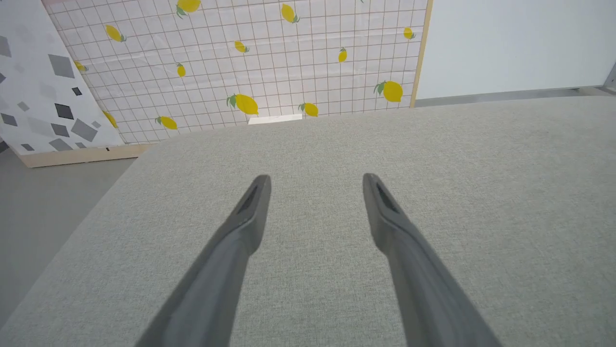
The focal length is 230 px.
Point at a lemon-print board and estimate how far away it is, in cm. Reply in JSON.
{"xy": [204, 64], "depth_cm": 83.4}
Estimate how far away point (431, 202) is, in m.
0.256
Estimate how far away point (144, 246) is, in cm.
25.2
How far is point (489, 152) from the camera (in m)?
0.319
